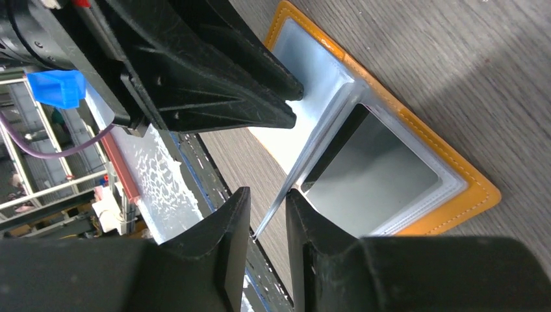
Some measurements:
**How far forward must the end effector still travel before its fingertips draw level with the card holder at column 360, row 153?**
2.8 centimeters

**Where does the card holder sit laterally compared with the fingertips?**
5.6 centimeters to the right

